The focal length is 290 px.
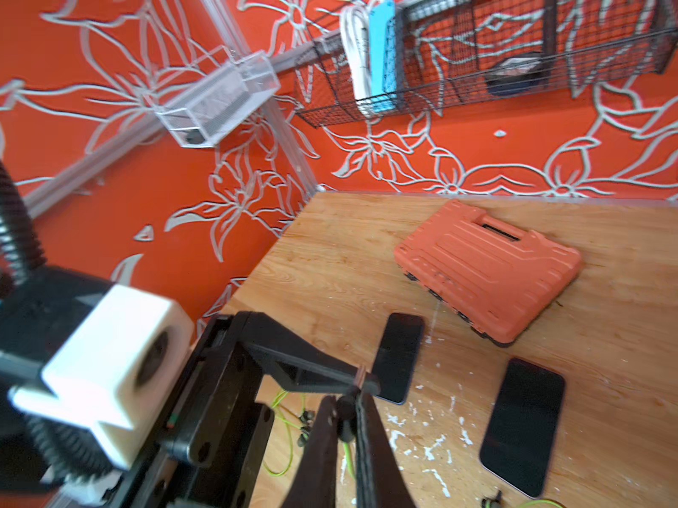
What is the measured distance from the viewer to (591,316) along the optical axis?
41.4cm

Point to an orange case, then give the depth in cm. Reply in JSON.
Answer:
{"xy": [487, 282], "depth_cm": 45.7}

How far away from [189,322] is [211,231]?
28.57 inches

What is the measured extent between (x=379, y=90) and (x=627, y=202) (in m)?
0.493

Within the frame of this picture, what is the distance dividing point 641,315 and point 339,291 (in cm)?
50.5

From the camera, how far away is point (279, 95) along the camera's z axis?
32.39 inches

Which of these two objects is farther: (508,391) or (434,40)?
(434,40)

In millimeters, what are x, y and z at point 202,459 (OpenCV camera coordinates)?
(-66, 94, 143)

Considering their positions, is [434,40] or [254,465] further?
[434,40]

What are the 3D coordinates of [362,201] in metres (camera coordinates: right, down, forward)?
(0.072, -0.149, 0.859)

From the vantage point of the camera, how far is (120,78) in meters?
0.596

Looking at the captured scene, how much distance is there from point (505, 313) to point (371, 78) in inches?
17.14

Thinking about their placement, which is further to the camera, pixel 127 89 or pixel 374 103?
pixel 127 89

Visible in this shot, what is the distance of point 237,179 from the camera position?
2.727ft

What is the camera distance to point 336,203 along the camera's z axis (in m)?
0.907

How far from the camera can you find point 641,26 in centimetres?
37.2

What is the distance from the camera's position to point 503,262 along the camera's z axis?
1.532 ft

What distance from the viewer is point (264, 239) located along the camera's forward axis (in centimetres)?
92.8
